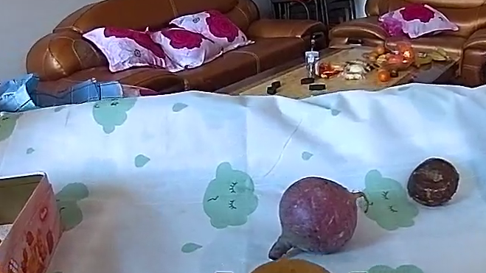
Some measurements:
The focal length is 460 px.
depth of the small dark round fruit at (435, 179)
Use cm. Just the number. 33.1
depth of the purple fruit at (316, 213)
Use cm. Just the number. 26.4
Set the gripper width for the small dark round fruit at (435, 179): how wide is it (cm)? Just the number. 3.7
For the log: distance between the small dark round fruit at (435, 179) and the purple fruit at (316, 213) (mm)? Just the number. 117
